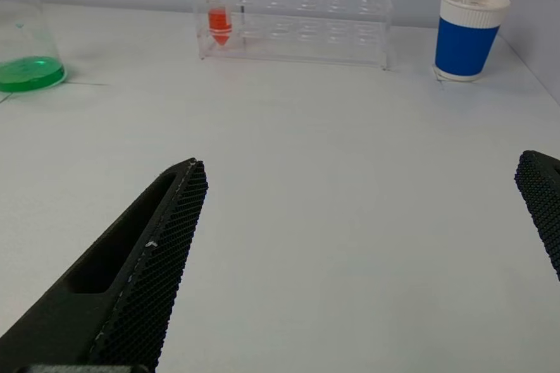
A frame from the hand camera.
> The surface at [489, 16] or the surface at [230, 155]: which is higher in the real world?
the surface at [489, 16]
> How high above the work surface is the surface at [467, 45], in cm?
4.8 cm
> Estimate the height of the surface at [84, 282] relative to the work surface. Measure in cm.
14.4 cm
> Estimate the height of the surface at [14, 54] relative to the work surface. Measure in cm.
3.9 cm
